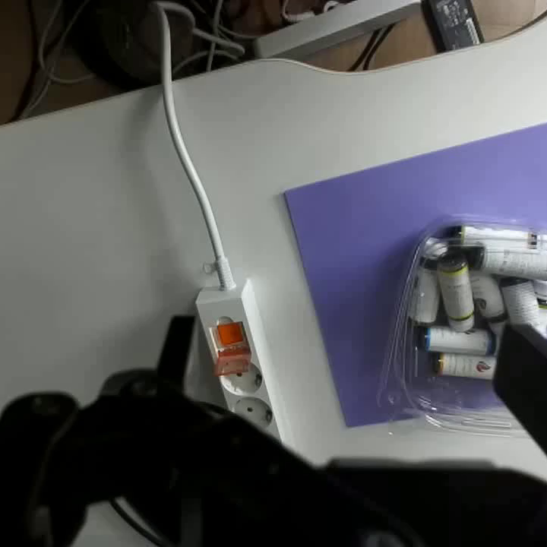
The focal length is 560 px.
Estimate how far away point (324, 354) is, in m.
0.557
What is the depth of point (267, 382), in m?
0.545
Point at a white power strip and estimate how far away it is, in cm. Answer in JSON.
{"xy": [230, 317], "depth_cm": 51.2}
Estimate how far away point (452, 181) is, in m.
0.476
